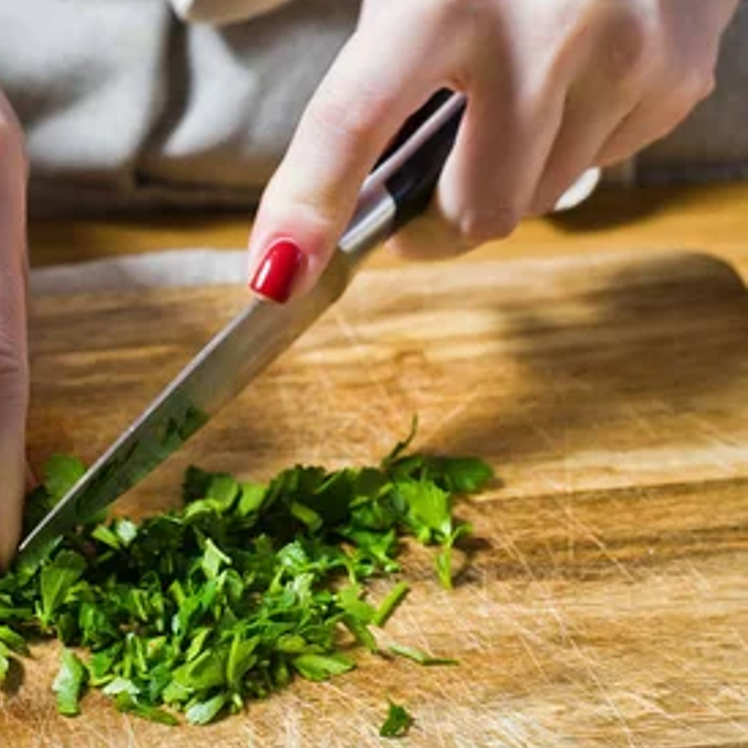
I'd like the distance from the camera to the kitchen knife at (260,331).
The camera is 0.67 metres from the kitchen knife at (260,331).

